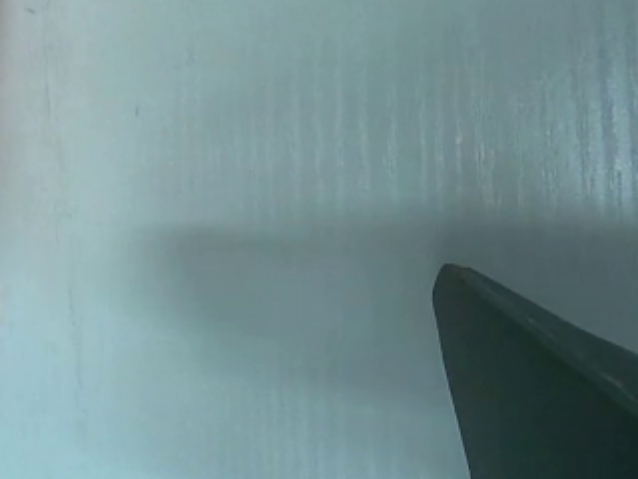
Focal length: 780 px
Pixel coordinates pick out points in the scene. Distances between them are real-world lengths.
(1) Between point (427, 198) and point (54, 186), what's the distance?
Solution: As the crow flies, point (427, 198) to point (54, 186) is 112 mm.
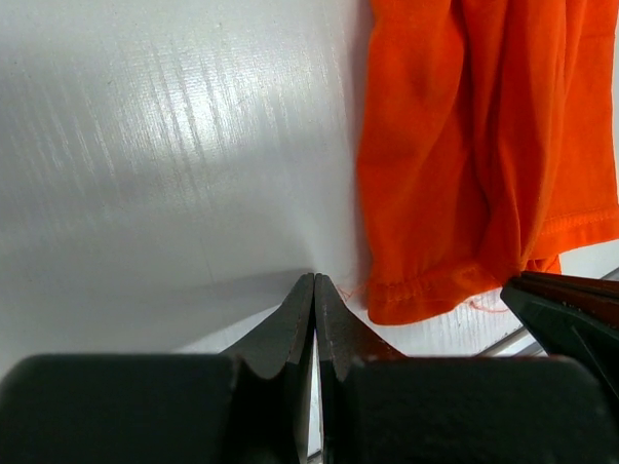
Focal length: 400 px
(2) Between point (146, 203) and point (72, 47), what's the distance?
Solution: As the crow flies, point (146, 203) to point (72, 47) is 43 mm.
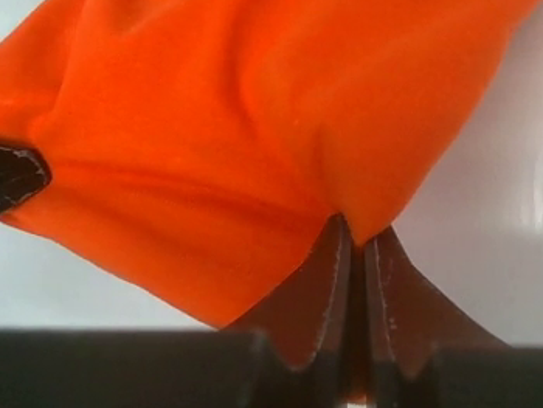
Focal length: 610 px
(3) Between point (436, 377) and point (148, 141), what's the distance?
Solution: As the crow flies, point (436, 377) to point (148, 141) is 165 mm.
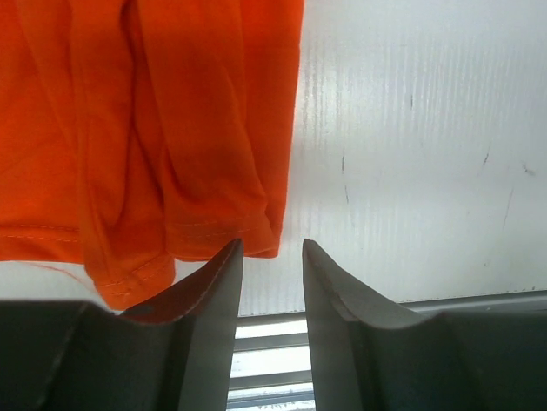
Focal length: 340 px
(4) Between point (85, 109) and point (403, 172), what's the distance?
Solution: As the crow flies, point (85, 109) to point (403, 172) is 161 mm.
